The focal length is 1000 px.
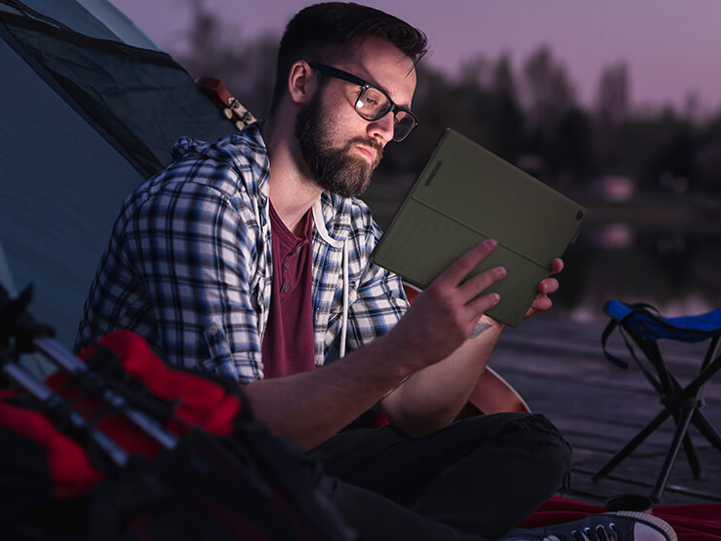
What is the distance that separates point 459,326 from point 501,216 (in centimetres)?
32

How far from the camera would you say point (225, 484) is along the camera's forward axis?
46.2 inches

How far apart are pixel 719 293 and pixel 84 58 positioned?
15590mm

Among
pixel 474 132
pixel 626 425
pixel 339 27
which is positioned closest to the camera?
pixel 339 27

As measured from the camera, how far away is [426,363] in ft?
5.18

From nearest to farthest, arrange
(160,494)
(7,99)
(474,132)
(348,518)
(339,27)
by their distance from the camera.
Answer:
(160,494) → (348,518) → (339,27) → (7,99) → (474,132)

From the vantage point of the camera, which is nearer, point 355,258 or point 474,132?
point 355,258

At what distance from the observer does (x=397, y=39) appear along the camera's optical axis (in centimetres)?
208

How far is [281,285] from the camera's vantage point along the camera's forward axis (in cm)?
205

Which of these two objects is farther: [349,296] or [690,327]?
[690,327]

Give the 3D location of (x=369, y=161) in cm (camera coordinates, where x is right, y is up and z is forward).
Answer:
(2, 22, 207)

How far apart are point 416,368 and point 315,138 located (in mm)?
652

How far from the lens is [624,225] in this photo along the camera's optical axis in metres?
46.6

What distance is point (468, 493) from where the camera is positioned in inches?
75.1

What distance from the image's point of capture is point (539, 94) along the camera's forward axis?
7711cm

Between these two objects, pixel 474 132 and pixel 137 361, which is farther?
pixel 474 132

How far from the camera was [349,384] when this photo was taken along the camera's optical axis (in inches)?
61.5

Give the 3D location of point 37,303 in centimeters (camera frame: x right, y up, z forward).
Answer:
(-86, -9, 269)

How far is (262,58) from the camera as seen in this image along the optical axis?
48.8m

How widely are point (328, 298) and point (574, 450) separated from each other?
5.22 feet

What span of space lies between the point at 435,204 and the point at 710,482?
177cm

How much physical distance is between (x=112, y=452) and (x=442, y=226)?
0.77 meters

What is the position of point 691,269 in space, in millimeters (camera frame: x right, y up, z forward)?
(6935, 20, 20906)
